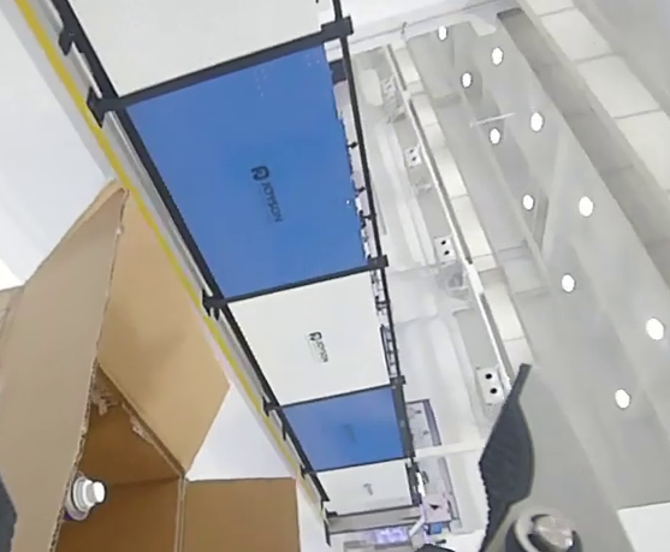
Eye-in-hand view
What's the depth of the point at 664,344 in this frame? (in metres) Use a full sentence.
The point at 664,344 sits 5.9 m from the camera.
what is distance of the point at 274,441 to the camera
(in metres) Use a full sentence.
The point at 274,441 lies at roughly 4.7 m from the camera.
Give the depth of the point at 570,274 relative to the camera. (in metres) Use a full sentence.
Seen from the camera, the point at 570,274 lies at a depth of 7.0 m.
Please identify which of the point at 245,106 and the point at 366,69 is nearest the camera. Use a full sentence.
The nearer to the camera, of the point at 245,106 and the point at 366,69, is the point at 245,106.
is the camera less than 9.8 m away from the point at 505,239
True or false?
True.
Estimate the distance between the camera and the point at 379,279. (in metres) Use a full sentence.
The point at 379,279 lies at roughly 3.6 m from the camera.
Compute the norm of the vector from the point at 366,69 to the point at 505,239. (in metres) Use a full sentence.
As the crow flies, the point at 366,69 to the point at 505,239 is 2.7 m.
